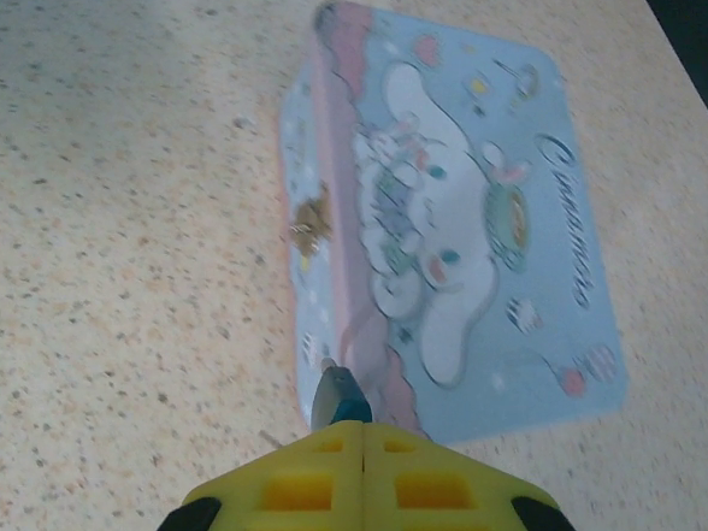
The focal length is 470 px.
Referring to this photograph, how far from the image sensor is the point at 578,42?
0.376 metres

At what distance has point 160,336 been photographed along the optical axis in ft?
0.660

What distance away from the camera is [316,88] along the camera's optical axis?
0.181m

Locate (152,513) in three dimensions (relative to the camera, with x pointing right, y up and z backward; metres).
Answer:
(-0.080, -0.098, -0.184)

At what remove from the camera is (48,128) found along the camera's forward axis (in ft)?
0.668

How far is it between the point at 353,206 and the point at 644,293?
0.269 meters

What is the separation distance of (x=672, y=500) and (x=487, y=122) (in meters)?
0.275

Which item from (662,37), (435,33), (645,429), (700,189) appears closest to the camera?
(435,33)

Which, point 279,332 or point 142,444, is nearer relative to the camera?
point 142,444

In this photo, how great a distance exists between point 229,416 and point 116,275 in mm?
78

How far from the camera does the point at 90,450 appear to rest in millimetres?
181

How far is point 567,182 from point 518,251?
4.9 cm

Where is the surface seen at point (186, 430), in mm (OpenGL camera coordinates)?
(-70, -69, -196)

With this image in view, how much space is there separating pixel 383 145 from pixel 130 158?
0.387 feet

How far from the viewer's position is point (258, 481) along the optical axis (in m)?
0.069

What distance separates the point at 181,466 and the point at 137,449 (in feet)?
0.061

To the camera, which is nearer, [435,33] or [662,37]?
[435,33]

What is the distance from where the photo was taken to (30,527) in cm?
16.8

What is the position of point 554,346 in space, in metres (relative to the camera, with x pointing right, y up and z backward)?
(0.081, -0.033, -0.188)

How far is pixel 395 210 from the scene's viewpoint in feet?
0.575

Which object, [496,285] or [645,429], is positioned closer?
[496,285]

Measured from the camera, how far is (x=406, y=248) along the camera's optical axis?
0.568ft

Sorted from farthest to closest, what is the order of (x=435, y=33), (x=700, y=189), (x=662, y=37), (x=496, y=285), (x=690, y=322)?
1. (x=662, y=37)
2. (x=700, y=189)
3. (x=690, y=322)
4. (x=435, y=33)
5. (x=496, y=285)
